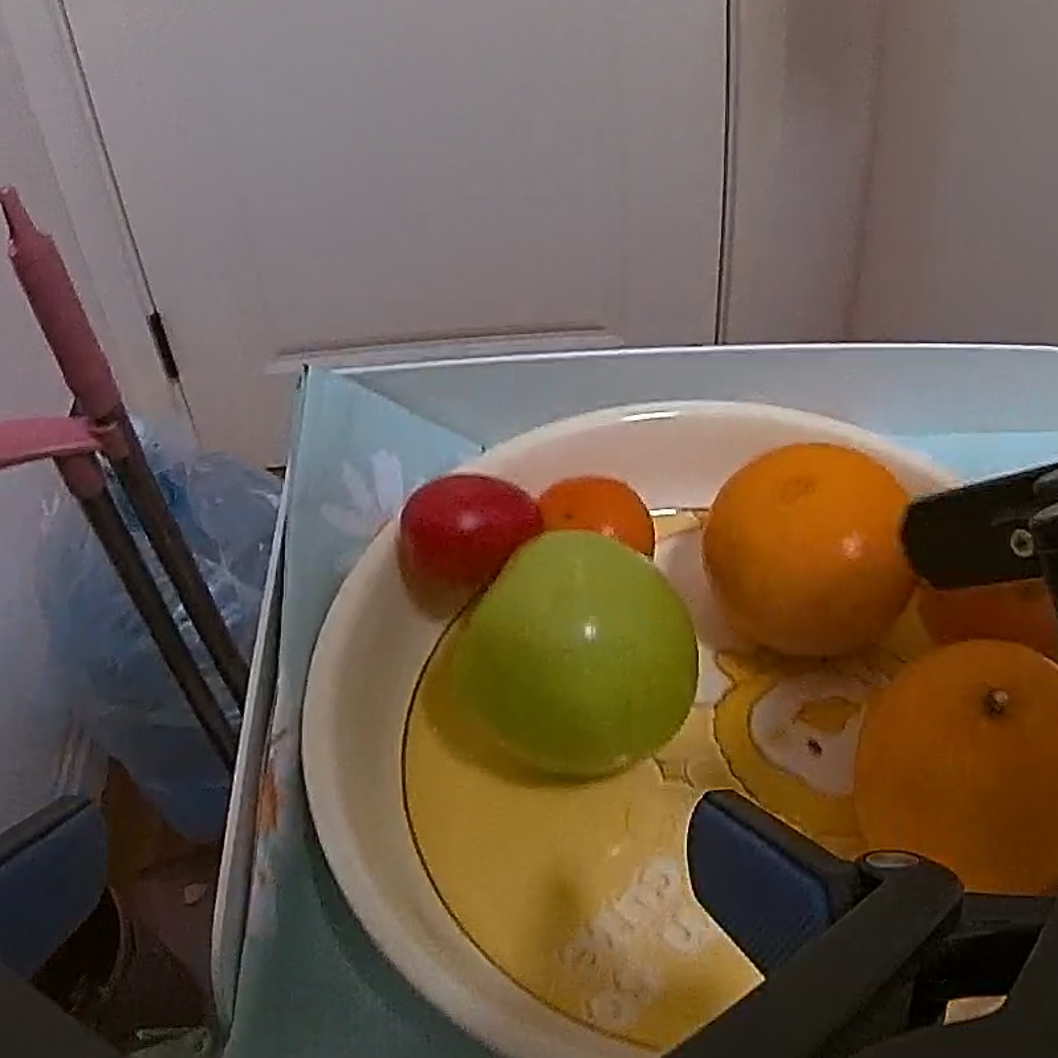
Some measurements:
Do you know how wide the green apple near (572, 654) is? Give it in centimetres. roughly 5.5 centimetres
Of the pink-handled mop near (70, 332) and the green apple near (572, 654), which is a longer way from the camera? That's the pink-handled mop.
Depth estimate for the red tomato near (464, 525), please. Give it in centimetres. I'd estimate 24.5 centimetres.
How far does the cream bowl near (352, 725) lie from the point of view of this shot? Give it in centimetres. 23.3 centimetres.
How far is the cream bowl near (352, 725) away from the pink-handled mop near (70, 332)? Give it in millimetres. Just about 261 millimetres.
